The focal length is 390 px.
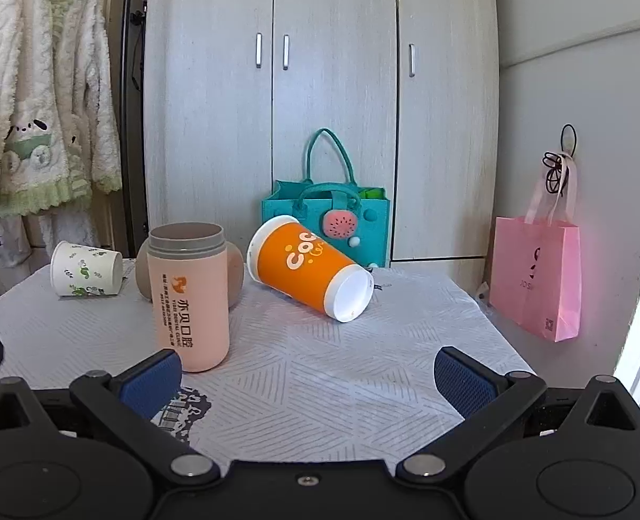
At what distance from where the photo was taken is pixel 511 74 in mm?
1026

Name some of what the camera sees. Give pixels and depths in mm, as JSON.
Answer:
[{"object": "tall grey wardrobe", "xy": [323, 80], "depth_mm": 988}]

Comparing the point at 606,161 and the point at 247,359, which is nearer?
the point at 247,359

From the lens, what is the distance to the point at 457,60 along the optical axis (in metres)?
1.021

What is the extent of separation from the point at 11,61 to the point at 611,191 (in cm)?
124.6

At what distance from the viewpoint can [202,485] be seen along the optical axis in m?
0.051

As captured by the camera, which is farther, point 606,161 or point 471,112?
point 471,112

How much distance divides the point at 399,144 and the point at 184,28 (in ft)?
2.248

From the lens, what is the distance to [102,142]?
88.0 centimetres

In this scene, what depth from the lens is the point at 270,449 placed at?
0.747 ft

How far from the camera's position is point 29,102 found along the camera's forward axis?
592mm

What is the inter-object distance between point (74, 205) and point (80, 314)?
21.23 inches

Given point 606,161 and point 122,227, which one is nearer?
point 606,161

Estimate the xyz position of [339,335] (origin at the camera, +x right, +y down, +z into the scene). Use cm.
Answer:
(1.9, 7.3, 37.9)

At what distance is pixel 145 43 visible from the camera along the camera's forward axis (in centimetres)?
87.4

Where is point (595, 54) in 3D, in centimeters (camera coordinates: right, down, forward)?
(63.0, -46.6, 63.7)

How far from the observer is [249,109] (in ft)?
3.224

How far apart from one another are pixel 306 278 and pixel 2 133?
0.667 metres
